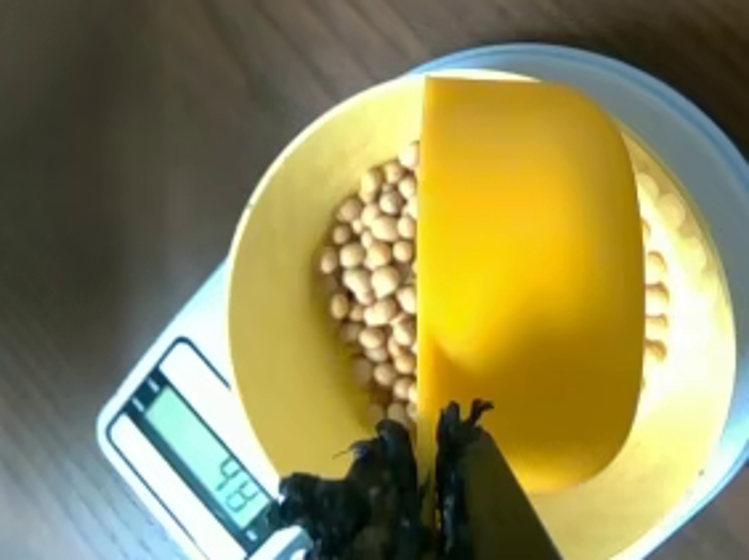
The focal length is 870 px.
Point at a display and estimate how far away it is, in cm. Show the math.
Position in the image: (211, 463)
Edges: (152, 402), (255, 516)
Span in pixels = √((255 − 152)² + (516 − 402)²) = 154 px
Actual span ≈ 5.2 cm
Depth = focal length × actual span / span in pixels = 870 × 5.2 / 154 = 29.4 cm
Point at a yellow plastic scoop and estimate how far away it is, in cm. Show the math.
Position in the image: (529, 250)
Edges: (420, 285), (641, 285)
Span in pixels = 641 − 420 = 221 px
Actual span ≈ 3.1 cm
Depth = focal length × actual span / span in pixels = 870 × 3.1 / 221 = 12.2 cm
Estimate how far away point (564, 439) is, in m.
0.114
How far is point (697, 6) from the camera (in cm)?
25.5
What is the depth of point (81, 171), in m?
0.321
